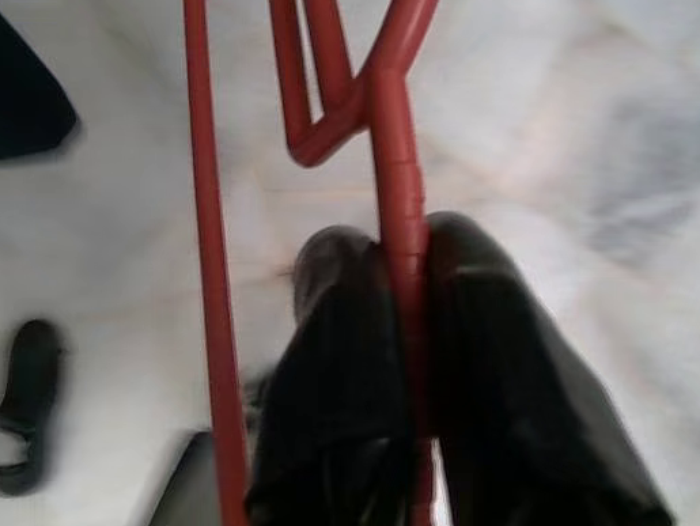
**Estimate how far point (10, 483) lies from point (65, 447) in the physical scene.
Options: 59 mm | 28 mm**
59 mm

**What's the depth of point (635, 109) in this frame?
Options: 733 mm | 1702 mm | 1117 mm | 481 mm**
733 mm

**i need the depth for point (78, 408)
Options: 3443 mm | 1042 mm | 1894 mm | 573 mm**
573 mm

